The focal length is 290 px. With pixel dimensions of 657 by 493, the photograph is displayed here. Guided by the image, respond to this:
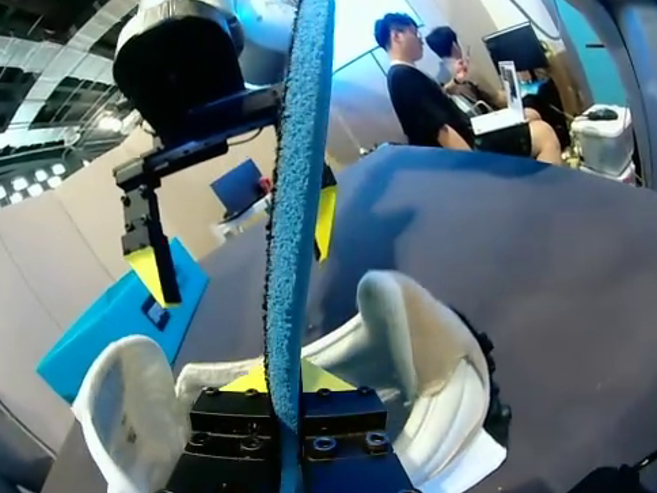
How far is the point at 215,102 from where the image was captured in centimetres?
14.8

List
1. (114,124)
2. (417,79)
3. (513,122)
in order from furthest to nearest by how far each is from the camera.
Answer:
(114,124) → (417,79) → (513,122)

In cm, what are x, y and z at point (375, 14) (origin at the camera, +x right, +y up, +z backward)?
(33.2, 135.4, -126.6)

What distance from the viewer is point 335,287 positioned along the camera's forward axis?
35.5 centimetres

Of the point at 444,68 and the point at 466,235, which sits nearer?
the point at 466,235

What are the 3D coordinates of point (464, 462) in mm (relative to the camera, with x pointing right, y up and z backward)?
(66, -95, -92)

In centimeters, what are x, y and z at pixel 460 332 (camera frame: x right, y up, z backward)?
(5.2, -3.2, -10.0)

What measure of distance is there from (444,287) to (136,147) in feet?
9.245

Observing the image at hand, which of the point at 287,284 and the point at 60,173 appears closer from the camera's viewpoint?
the point at 287,284

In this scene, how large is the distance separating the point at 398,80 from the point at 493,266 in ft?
3.761

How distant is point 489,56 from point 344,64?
1.417 m

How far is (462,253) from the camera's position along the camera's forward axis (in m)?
0.279

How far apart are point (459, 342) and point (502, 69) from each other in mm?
1450

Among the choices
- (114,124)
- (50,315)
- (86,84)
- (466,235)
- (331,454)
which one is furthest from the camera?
(114,124)

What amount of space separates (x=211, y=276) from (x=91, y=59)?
5.627 meters

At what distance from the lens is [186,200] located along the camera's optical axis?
2295 millimetres

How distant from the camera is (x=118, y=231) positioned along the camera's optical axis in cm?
198.6

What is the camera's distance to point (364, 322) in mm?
125

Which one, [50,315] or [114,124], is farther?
[114,124]

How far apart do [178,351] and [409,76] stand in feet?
4.236

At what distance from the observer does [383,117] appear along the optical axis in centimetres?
182.2

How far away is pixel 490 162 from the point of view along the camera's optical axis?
0.413 m

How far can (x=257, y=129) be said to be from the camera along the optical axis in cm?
16.4
